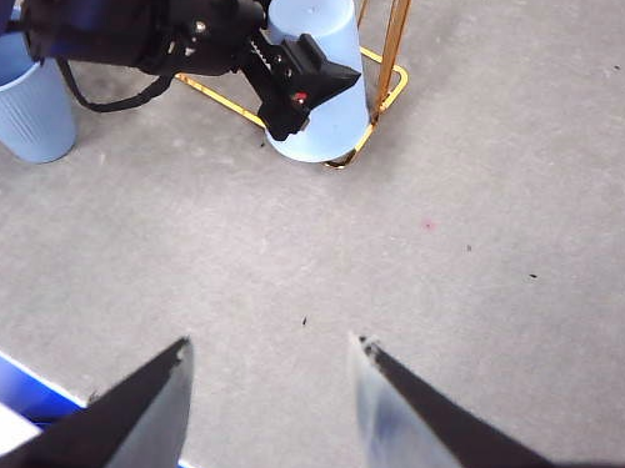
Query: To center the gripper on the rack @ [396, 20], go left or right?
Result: Hmm, right.
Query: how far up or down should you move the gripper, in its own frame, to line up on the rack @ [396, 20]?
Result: The gripper should go 0.074 metres up.
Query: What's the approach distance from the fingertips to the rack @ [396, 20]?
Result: About 0.330 metres, forward only.
